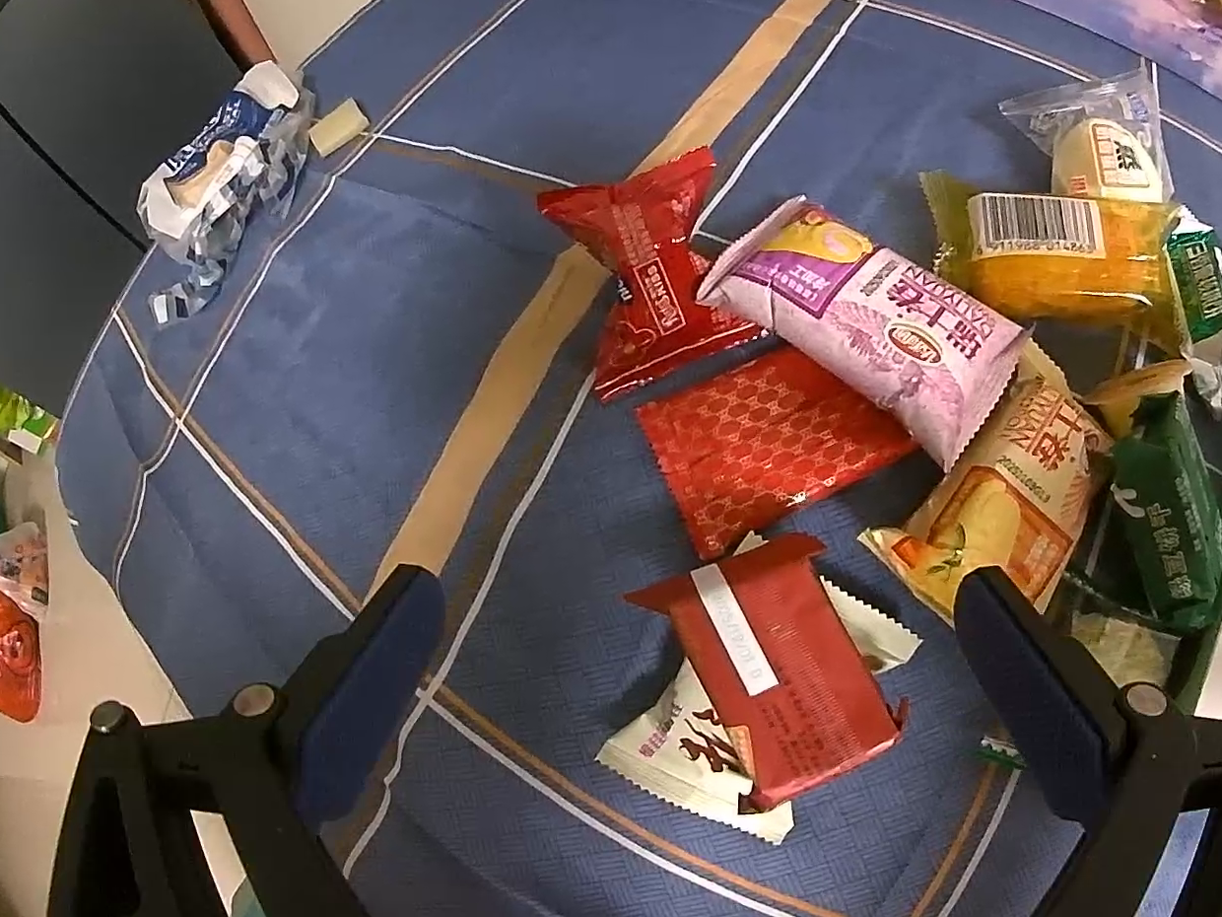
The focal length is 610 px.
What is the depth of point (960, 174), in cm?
24.6
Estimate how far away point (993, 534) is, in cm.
15.4
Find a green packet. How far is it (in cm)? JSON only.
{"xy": [1166, 501], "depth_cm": 13.4}
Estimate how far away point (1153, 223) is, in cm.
17.5
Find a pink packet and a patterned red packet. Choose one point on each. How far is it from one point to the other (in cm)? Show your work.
Pink packet: pixel (875, 318), depth ~ 17.1 cm
Patterned red packet: pixel (766, 438), depth ~ 20.0 cm
Gap across the image ~ 4.7 cm
Depth gap = 20.0 - 17.1 = 2.9 cm
Total distance = sqrt(gap across the image**2 + depth gap**2) = sqrt(4.7**2 + 2.9**2) = 5.5 cm
